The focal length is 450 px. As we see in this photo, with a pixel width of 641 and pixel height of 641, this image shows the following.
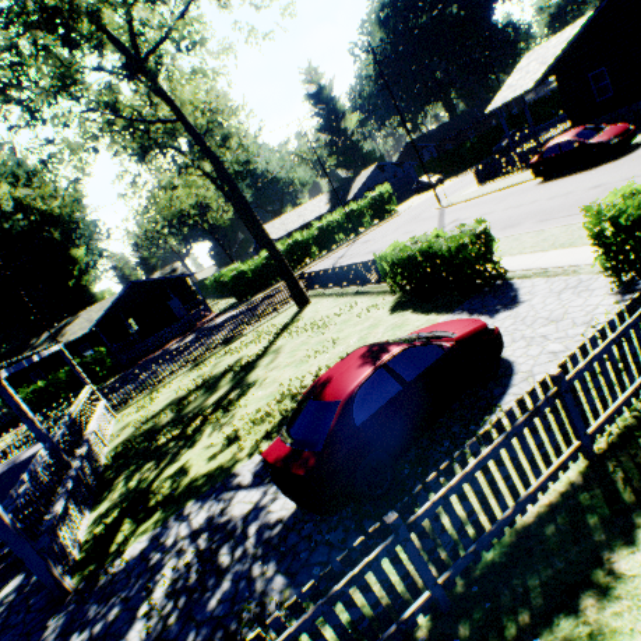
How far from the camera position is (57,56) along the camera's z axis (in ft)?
63.4

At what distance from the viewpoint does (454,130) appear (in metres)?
67.3

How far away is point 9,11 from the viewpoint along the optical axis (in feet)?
58.0

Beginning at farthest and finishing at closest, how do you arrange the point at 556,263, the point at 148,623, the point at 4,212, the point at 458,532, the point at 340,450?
the point at 4,212 → the point at 556,263 → the point at 148,623 → the point at 340,450 → the point at 458,532

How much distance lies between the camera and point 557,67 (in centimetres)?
2610

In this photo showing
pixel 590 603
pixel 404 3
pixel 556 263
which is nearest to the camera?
pixel 590 603

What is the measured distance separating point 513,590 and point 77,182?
70.8 meters

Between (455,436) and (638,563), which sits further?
(455,436)

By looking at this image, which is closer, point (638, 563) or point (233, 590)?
point (638, 563)

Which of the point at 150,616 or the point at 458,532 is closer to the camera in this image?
the point at 458,532

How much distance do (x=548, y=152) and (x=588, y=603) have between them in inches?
899

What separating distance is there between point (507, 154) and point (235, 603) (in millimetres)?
35759

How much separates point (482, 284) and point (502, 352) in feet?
15.6

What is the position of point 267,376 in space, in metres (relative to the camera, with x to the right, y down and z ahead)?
(-1.79, 1.99, 15.95)

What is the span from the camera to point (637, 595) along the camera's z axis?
3585 mm

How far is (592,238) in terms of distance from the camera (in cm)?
833

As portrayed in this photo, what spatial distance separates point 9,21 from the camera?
732 inches

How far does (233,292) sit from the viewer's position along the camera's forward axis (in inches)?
1690

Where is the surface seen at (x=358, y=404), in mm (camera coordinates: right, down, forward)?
(598, 1277, 6707)

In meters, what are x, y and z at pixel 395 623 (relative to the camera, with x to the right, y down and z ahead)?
(0.76, 3.02, 4.30)

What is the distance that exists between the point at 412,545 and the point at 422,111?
8319cm

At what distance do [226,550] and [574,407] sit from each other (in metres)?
5.94

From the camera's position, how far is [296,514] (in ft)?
24.3
